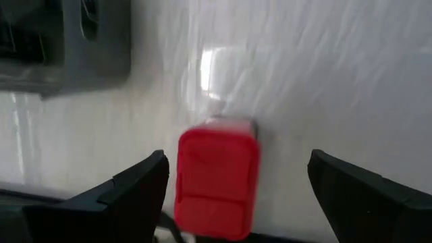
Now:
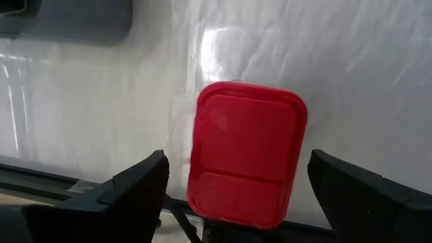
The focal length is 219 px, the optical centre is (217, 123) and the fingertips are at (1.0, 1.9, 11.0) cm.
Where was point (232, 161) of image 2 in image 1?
[205, 188]
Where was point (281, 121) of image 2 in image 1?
[239, 158]
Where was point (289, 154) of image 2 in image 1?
[247, 182]
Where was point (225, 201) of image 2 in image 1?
[202, 218]
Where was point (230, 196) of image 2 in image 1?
[204, 216]
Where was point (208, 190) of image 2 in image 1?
[189, 210]
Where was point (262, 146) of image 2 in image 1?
[227, 176]
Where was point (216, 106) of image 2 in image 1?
[193, 146]
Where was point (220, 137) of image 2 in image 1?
[196, 169]
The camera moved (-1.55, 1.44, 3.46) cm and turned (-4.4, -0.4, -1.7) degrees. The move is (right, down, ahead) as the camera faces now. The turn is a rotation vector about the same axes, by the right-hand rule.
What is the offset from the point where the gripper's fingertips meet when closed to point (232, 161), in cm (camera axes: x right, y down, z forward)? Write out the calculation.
Match in image 1: (205, 188)
Lens distortion: small
Without the rotation = (205, 188) rotated by (4.4, 0.4, 1.7) degrees = (205, 170)
Disparity in x = 205 − 232 = -27 px
Pixels from centre = 205 − 217 = -12 px
Depth = (focal length × move right − pixels from centre × move ahead) / disparity = (219 × (-1.55) − (-12) × 3.46) / (-27) = (-339.45 − (-41.52)) / (-27) = -297.93 / (-27) = 11.0 cm
Right of the camera = (x − centre x) × depth / focal length = (232 − 217) × 11.0 / 219 = 0.8 cm
Down from the camera = (y − centre y) × depth / focal length = (161 − 123) × 11.0 / 219 = 1.9 cm
Offset = (right, down, depth) − fingertips = (0.8, 1.9, 11.0) − (1.0, 1.9, 11.0) = (-0.2, 0.0, 0.0) cm
Would the fingertips close on that exact spot? yes
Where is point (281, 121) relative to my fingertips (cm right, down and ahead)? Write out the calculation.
Match in image 1: (239, 158)
Lens distortion: small
Without the rotation = (239, 158) rotated by (4.4, 0.4, 1.7) degrees = (240, 142)
Disparity in x = 240 − 281 = -41 px
Pixels from centre = 240 − 217 = 23 px
Depth = (focal length × move right − pixels from centre × move ahead) / disparity = (219 × (-1.55) − 23 × 3.46) / (-41) = (-339.45 − 79.58) / (-41) = -419.03 / (-41) = 10.2 cm
Right of the camera = (x − centre x) × depth / focal length = (281 − 217) × 10.2 / 219 = 3.0 cm
Down from the camera = (y − centre y) × depth / focal length = (121 − 123) × 10.2 / 219 = -0.1 cm
Offset = (right, down, depth) − fingertips = (3.0, -0.1, 10.2) − (1.0, 1.9, 11.0) = (2.0, -2.0, -0.8) cm
Would the fingertips close on that exact spot? no
